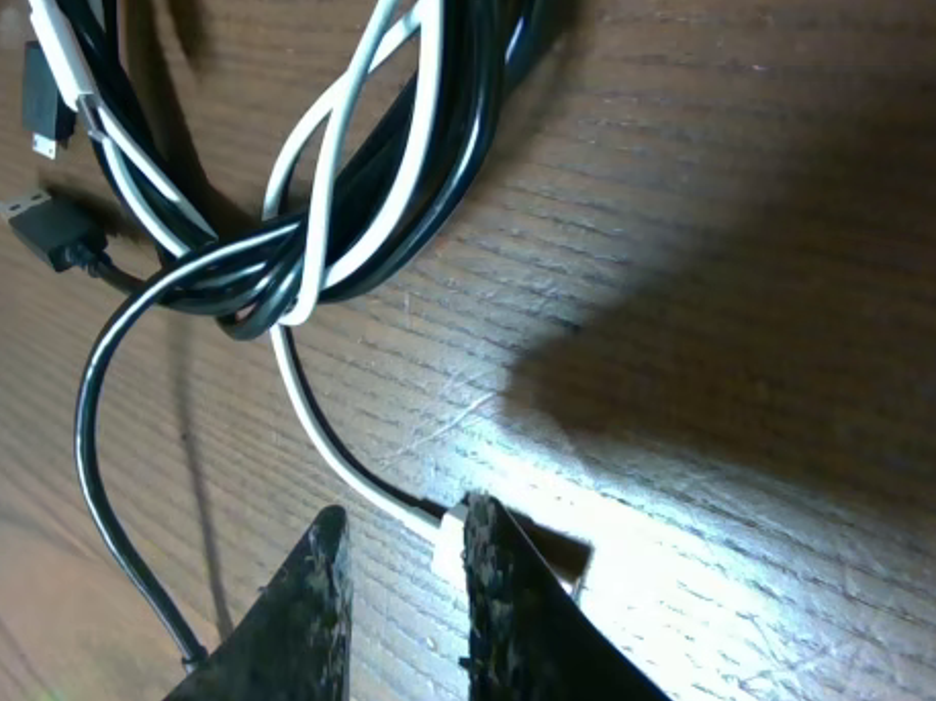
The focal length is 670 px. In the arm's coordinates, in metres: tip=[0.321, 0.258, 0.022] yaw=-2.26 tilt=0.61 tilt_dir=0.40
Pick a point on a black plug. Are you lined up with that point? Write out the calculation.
Black plug: pixel (52, 223)
Going straight down, the gripper lands at: (483, 500)
Gap right in the image ≈ -0.108 m
Gap up in the image ≈ 0.050 m
Image right, in the arm's axes = (cos(yaw), sin(yaw)) = (cos(-2.26), sin(-2.26)) = (-0.636, -0.772)
Image up, in the arm's axes = (-sin(yaw), cos(yaw)) = (0.772, -0.636)
Move = gap right · image right + gap up · image up = -0.108 · (-0.636, -0.772) + 0.050 · (0.772, -0.636) = (0.107, 0.052) m
Goal = tip + move = (0.321, 0.258) + (0.107, 0.052) = (0.428, 0.310) m
Distance to move = √(0.107² + 0.052²) = 0.119 m
Lined up (within 0.02 m)? 0.119 ≥ 0.02, so no
